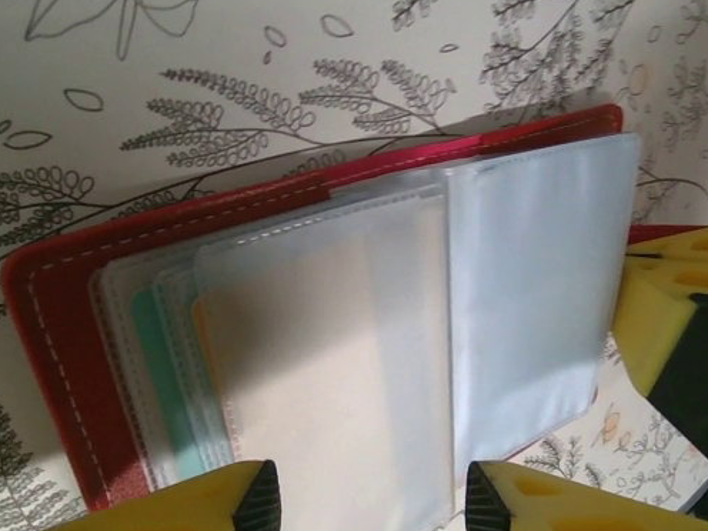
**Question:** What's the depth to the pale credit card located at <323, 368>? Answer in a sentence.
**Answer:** The distance between the lens and the pale credit card located at <323, 368> is 4.5 inches.

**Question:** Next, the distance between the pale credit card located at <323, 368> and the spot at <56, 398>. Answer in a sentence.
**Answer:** Between the pale credit card located at <323, 368> and the spot at <56, 398>, the distance is 1.9 inches.

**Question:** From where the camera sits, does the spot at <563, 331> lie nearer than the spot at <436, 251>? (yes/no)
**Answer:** no

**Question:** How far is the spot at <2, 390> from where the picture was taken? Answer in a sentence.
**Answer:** The camera is separated from the spot at <2, 390> by 3.6 inches.

